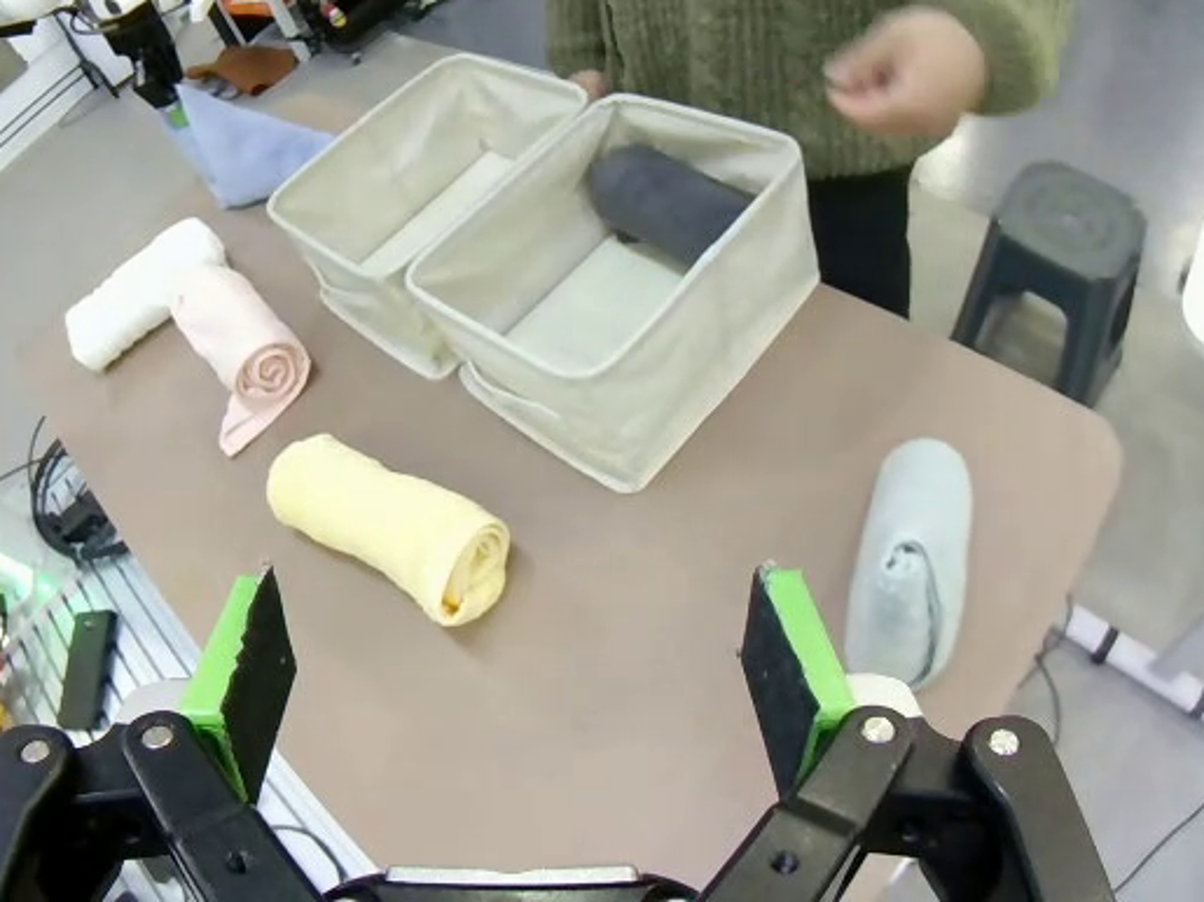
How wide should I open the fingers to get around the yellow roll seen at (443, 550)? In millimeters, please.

approximately 75 millimeters

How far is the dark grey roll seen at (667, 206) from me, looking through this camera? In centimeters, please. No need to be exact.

approximately 72 centimeters

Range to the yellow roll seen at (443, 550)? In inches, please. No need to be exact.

approximately 23 inches

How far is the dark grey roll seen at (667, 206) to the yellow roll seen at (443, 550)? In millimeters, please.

approximately 352 millimeters

